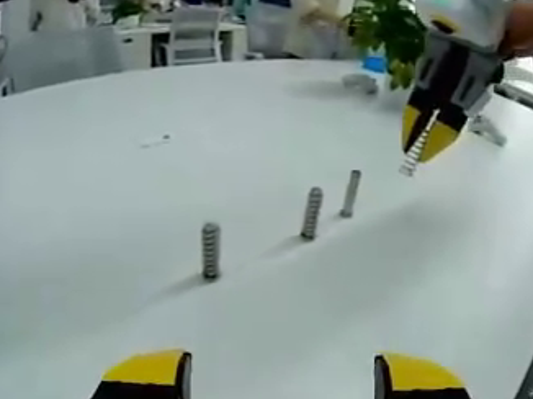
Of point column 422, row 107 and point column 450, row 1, point column 422, row 107 is lower.
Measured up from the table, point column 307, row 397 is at 0 cm.
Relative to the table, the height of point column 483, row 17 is 25 cm.
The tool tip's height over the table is 12 cm.
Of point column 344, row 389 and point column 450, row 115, point column 344, row 389 is lower.
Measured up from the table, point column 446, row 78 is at 19 cm.
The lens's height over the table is 23 cm.
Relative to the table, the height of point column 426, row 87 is 17 cm.
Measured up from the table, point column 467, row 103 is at 17 cm.
